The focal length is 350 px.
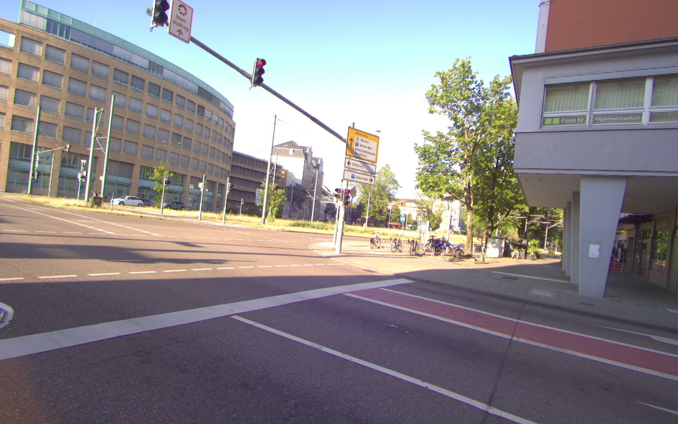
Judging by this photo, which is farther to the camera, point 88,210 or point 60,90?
point 60,90

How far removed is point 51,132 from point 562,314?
65095 mm

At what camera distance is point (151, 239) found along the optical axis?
12575 mm

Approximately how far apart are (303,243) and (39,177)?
51.7m

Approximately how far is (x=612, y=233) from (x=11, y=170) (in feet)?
220

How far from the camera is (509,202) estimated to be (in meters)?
32.4

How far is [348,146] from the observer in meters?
16.6

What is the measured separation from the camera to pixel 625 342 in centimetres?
683

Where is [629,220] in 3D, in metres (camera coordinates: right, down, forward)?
(19.60, -0.07, 23.62)

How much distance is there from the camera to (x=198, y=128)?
71518 millimetres

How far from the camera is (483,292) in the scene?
35.6 feet

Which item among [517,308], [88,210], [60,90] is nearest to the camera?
[517,308]

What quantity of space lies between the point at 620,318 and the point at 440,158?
1731 cm

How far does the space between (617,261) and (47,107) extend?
7080 centimetres

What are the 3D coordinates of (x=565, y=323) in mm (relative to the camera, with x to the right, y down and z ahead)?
(5106, 2230, 7909)

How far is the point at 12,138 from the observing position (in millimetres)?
47789

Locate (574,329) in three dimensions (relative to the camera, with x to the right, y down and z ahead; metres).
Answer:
(4.96, 2.21, 7.40)

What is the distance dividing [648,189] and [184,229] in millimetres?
21072

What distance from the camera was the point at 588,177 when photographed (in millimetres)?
12179

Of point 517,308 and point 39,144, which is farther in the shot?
point 39,144

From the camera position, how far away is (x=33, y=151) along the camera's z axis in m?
46.1

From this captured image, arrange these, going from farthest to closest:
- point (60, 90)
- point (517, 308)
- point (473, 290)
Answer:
1. point (60, 90)
2. point (473, 290)
3. point (517, 308)

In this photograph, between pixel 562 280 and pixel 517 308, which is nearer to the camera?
pixel 517 308
